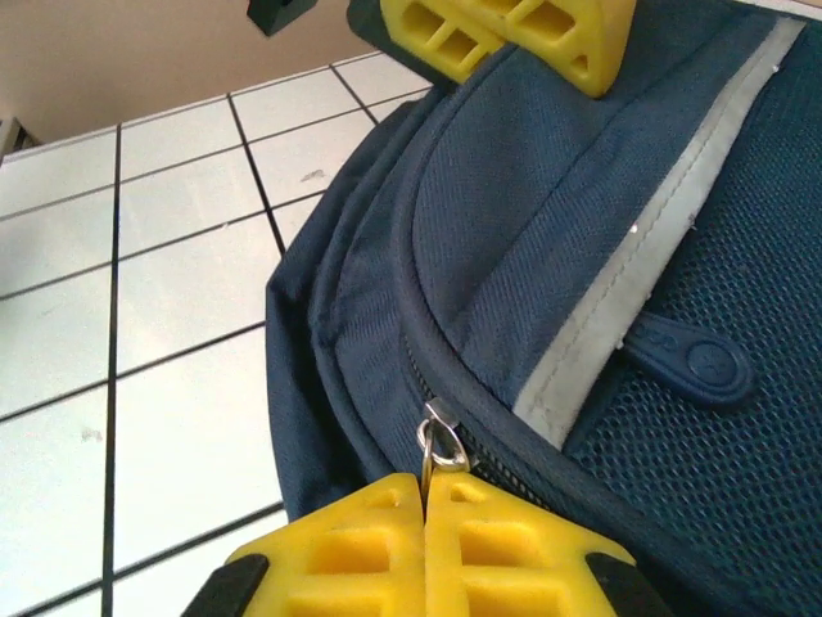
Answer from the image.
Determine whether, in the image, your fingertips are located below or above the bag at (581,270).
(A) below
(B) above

A

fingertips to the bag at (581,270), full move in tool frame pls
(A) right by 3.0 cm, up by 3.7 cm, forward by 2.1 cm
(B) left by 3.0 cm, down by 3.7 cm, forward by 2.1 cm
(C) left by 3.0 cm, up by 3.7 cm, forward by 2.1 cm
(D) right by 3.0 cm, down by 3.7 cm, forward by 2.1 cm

A

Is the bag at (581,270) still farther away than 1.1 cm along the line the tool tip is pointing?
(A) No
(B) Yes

B

